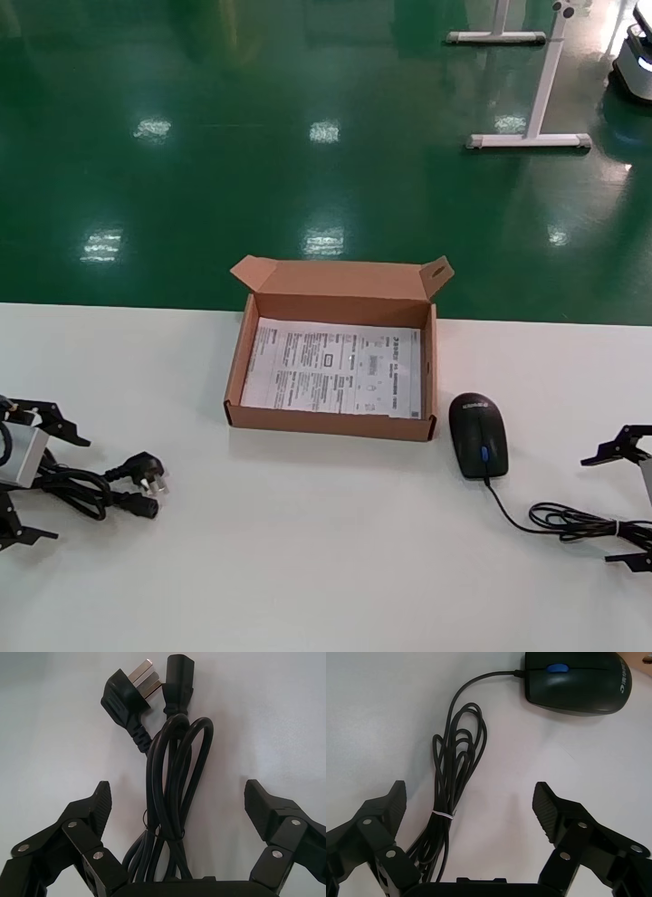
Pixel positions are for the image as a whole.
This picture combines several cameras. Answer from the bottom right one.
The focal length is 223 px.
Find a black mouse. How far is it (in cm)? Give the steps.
Location: (574, 680)
Opposite edges: (525, 683), (631, 683)
Size in pixels = 631 − 525 = 106 px
Physical size ≈ 8.9 cm
Distance = focal length × physical size ÷ size in pixels = 223 × 8.9 ÷ 106 = 18.7 cm
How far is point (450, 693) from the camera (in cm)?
17.5
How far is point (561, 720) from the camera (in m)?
0.196
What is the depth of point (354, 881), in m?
0.159
